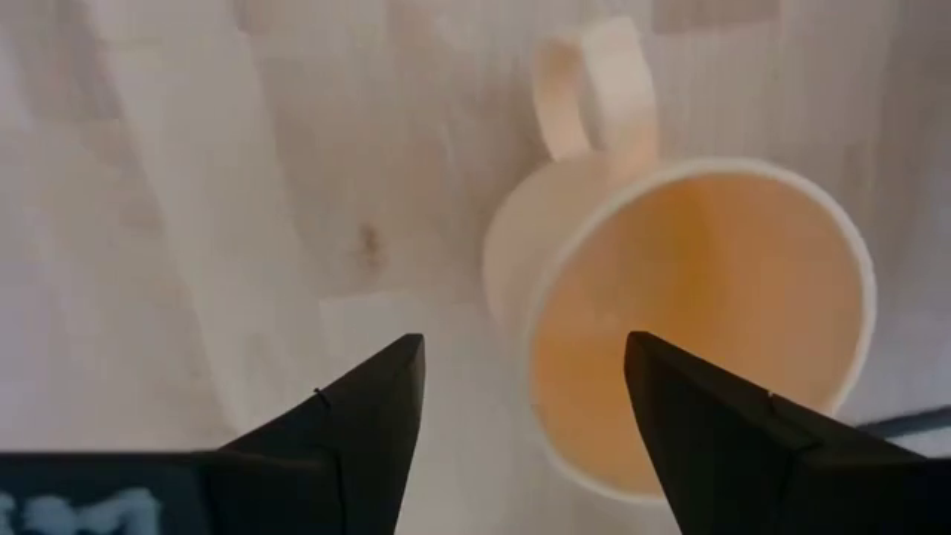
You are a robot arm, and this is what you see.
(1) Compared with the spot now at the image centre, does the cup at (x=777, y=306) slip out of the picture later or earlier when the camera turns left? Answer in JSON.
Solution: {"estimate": "earlier"}
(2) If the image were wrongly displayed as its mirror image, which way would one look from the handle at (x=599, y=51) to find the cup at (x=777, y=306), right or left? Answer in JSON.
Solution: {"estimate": "left"}
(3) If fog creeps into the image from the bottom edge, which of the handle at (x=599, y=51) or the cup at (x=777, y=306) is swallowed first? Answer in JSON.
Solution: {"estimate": "the cup"}
